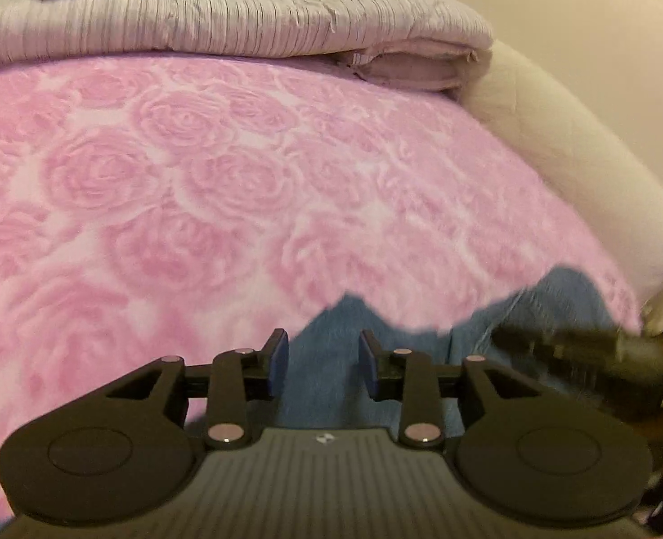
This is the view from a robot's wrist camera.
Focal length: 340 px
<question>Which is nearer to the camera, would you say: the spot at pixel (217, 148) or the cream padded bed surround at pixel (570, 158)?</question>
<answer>It's the spot at pixel (217, 148).</answer>
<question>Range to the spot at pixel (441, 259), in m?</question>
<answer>Somewhere near 0.35 m.</answer>
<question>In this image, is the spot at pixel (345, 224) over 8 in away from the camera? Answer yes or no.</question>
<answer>yes</answer>
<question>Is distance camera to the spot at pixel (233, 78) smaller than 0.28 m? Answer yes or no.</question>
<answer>no</answer>
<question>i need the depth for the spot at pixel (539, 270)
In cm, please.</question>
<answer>It's roughly 43 cm from the lens.</answer>
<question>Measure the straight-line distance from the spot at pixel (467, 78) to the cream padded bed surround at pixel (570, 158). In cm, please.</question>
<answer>39 cm</answer>
